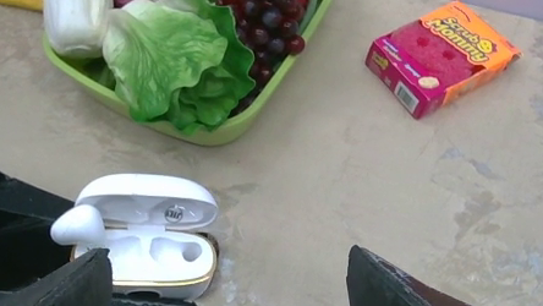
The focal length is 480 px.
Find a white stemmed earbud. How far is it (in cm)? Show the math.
Pixel: (80, 227)
Endpoints: (51, 226), (104, 226)
Size in pixels = 104 − 51 = 53 px
Actual size ≈ 1.8 cm
Distance = focal length × actual size ÷ size in pixels = 480 × 1.8 ÷ 53 = 16.3 cm
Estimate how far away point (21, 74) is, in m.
0.62
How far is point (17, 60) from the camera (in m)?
0.63
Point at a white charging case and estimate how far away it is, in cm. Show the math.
Pixel: (151, 212)
Endpoints: (146, 174), (146, 290)
Size in pixels = 290 − 174 = 116 px
Actual size ≈ 4.2 cm
Distance = focal length × actual size ÷ size in pixels = 480 × 4.2 ÷ 116 = 17.4 cm
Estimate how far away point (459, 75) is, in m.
0.56
